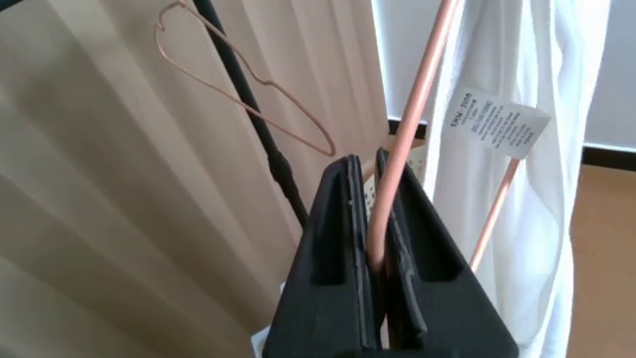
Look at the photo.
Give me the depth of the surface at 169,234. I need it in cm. It's roughly 81.2 cm from the lens.
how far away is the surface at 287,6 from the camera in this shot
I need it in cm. I'd estimate 93.8 cm.
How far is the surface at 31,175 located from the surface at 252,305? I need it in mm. ~736 mm
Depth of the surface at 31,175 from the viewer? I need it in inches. Depth: 22.3 in.
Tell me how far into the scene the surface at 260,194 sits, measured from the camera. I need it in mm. It's roughly 1062 mm from the lens.
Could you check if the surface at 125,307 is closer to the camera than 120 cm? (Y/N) Y
